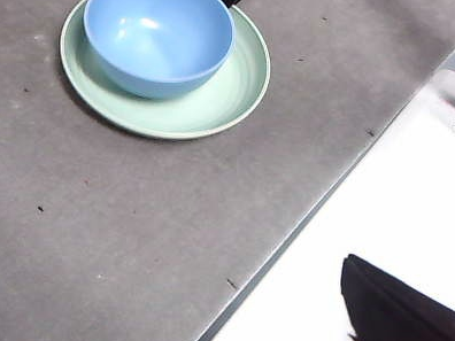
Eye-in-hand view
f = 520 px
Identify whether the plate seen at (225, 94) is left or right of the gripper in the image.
right

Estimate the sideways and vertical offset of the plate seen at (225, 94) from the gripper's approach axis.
right by 0.069 metres, down by 0.058 metres

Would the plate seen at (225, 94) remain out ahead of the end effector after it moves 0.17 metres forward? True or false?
true

